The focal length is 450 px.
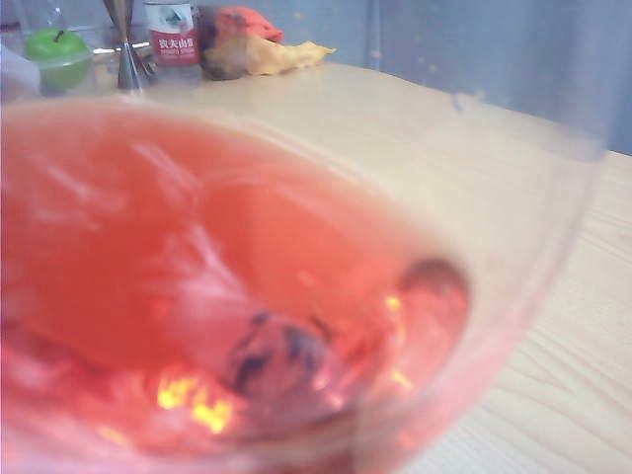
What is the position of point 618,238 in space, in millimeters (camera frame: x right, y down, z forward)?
(233, 2, 354)

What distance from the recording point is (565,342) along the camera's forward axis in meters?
0.255

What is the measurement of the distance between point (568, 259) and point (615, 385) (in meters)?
0.120

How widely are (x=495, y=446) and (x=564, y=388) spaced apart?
0.055 m

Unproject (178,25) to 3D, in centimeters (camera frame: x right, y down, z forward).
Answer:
(-23.6, -34.6, 74.2)

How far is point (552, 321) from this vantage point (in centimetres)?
27.0

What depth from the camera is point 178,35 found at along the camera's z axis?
750 mm

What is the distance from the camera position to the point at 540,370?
237 millimetres

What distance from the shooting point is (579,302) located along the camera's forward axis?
0.935 feet

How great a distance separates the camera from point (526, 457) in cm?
19.4

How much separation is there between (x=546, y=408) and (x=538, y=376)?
0.067 ft

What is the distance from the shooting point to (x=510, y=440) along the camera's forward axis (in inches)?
7.92

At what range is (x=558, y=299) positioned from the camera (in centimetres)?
28.8

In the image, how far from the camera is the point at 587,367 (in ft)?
0.780

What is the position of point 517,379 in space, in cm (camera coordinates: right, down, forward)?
(10.1, 7.4, 23.1)
